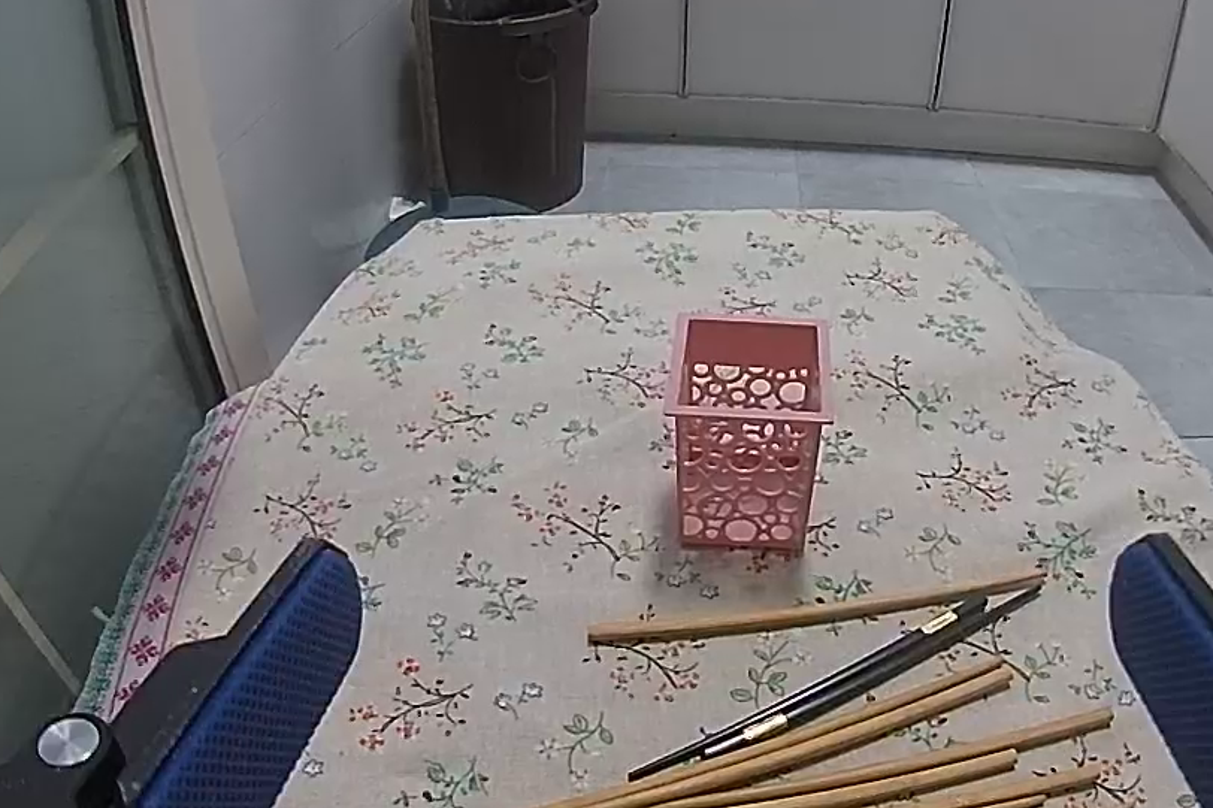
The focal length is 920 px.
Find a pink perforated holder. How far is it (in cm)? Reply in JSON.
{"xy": [749, 435], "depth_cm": 43.1}
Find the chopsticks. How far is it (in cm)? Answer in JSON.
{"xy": [816, 793], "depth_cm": 35.3}
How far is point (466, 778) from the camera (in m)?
0.350
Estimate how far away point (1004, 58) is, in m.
1.417
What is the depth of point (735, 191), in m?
1.376
